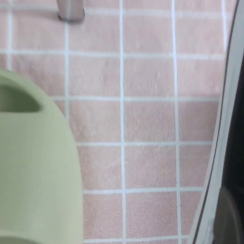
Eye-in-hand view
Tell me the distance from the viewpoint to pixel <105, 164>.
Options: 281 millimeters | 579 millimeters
281 millimeters
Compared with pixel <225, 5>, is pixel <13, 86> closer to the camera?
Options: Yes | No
Yes
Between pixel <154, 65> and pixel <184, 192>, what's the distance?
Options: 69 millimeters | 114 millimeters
114 millimeters
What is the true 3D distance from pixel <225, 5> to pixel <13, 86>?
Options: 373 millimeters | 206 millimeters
206 millimeters
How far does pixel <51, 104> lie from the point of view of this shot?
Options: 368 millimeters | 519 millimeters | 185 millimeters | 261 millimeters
261 millimeters
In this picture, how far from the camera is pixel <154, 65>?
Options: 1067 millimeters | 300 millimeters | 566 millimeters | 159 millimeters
300 millimeters
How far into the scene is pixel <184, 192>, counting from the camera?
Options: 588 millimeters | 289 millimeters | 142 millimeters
289 millimeters
